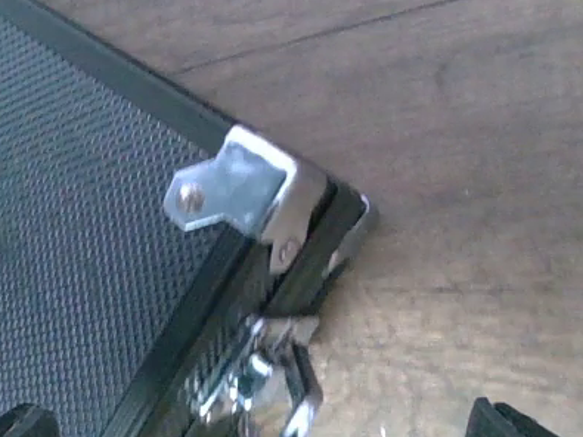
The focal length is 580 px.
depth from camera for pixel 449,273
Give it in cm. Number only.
15.0
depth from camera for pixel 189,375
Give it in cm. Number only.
11.3
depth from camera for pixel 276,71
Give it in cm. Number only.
17.7
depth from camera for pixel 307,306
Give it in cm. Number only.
14.8
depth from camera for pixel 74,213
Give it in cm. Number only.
12.0
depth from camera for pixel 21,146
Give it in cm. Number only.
12.9
